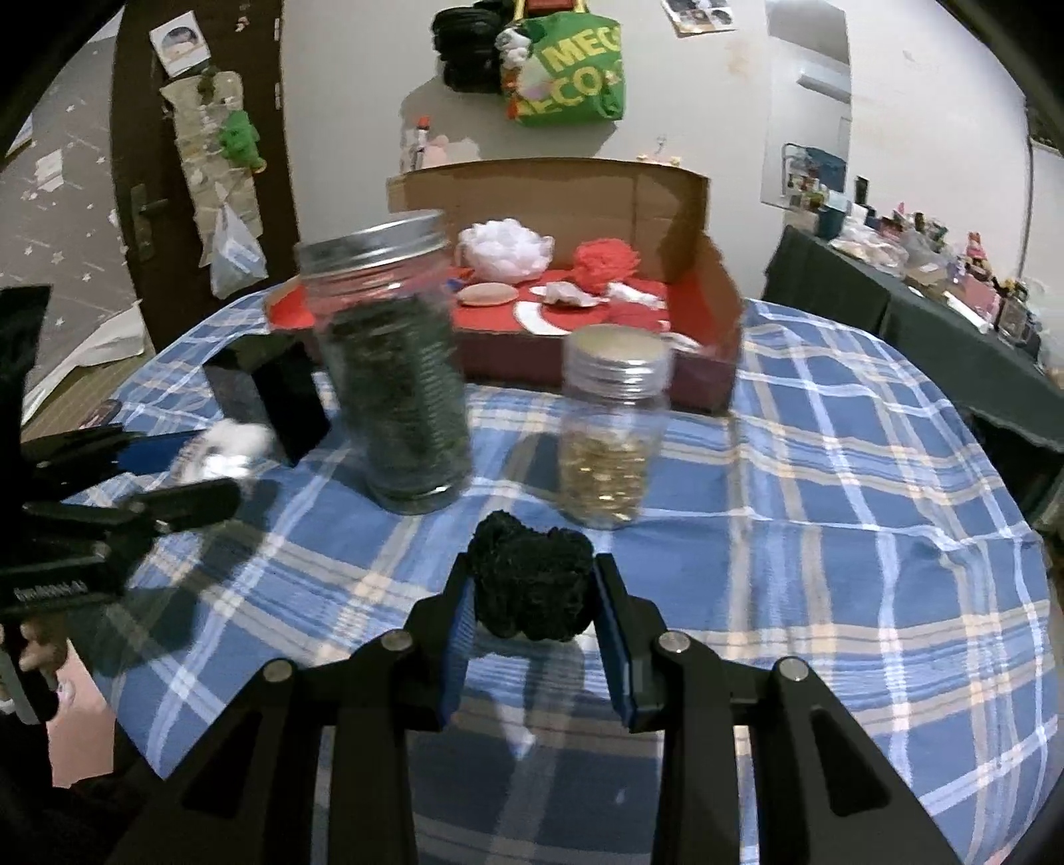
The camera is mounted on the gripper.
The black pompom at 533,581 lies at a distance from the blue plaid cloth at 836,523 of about 16.8cm.
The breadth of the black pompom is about 3.3cm.
